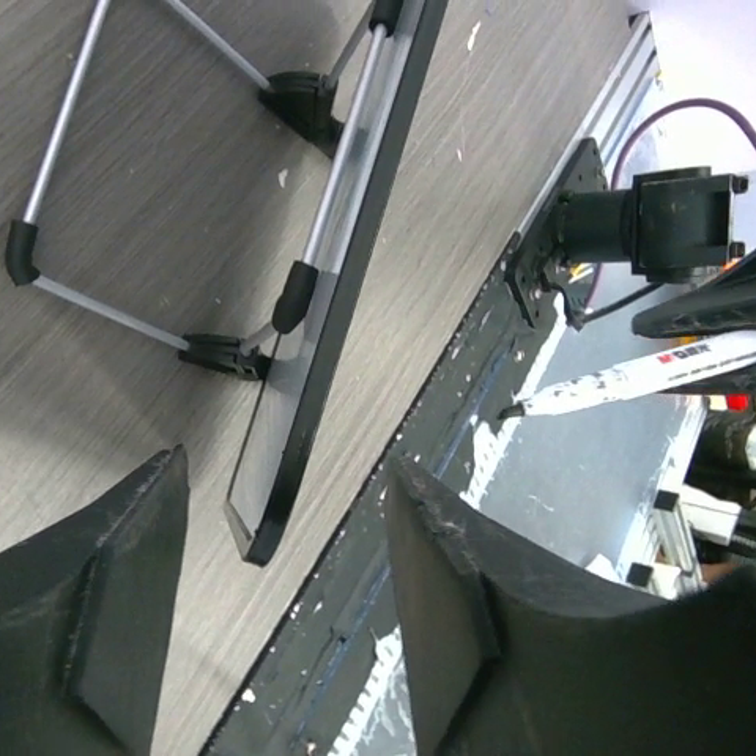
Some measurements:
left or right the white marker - Right
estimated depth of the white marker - 18.3 cm
